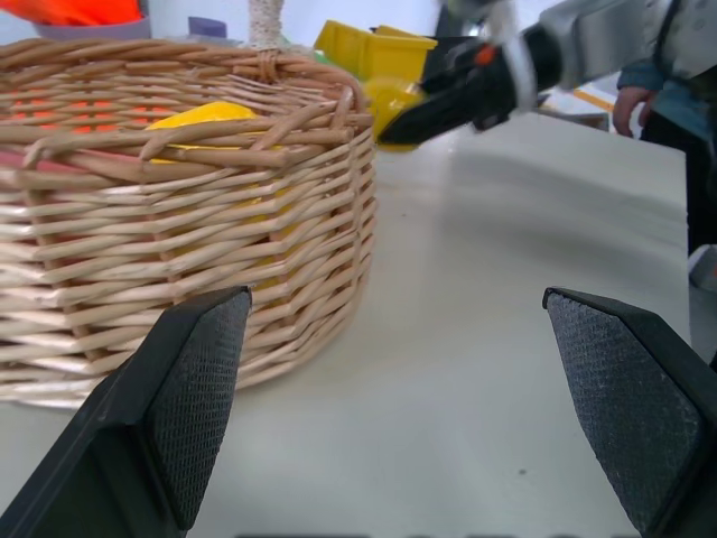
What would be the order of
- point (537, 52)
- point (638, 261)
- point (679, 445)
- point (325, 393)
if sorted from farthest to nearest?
1. point (638, 261)
2. point (537, 52)
3. point (325, 393)
4. point (679, 445)

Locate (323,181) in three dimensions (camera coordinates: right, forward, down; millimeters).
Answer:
(-13, 158, -32)

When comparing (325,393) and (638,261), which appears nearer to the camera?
(325,393)

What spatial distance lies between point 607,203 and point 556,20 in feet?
0.677

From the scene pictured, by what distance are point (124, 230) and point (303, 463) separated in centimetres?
10.0

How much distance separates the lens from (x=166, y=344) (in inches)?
2.73

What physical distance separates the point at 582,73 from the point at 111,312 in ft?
0.967

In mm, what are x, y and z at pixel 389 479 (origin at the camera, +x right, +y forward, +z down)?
(11, 160, 76)

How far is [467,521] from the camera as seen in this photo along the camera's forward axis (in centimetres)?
15.1

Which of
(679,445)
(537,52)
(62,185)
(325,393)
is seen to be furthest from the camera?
(537,52)

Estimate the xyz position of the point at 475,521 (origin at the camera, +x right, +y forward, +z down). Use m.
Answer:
(0.040, 0.151, 0.086)

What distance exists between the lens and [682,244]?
366 millimetres

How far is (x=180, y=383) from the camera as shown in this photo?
6.7 cm

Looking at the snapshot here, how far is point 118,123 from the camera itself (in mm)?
264

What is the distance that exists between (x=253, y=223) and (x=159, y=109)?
18.1cm

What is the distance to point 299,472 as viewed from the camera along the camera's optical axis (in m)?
0.158

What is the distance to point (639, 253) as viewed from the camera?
1.119 feet

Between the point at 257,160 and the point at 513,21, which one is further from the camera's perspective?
the point at 513,21

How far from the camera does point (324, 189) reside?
0.158m

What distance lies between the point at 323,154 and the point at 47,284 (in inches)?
3.65

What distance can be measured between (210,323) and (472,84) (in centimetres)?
26.2

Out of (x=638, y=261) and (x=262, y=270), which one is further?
(x=638, y=261)

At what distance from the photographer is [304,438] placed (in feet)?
0.555
